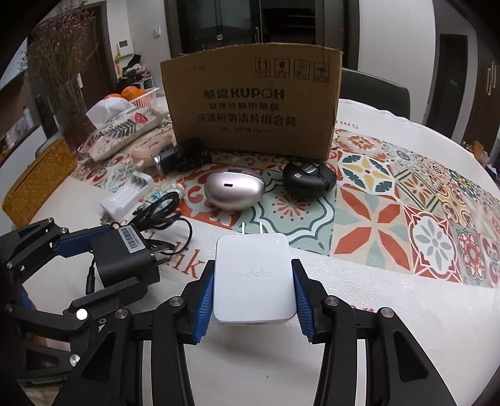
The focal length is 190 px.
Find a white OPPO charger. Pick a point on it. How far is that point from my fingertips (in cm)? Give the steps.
Where the fingertips would meet: at (254, 268), depth ~ 12.9 cm
White OPPO charger: at (254, 291), depth ~ 9.5 cm
Forward = object depth - fingertip depth = 9.5 - 12.9 = -3.4 cm
Right of the fingertips ~ 0.0 cm
Down from the fingertips ~ 0.3 cm
Total distance = sqrt(forward**2 + right**2 + down**2) = sqrt((-3.4)**2 + 0.0**2 + 0.3**2) = 3.4 cm
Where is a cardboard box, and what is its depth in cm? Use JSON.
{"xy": [259, 97], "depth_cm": 19.1}
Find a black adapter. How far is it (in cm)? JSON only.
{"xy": [122, 255], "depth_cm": 9.8}
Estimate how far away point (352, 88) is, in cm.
57.8
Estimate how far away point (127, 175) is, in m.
0.262
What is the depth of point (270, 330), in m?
0.118
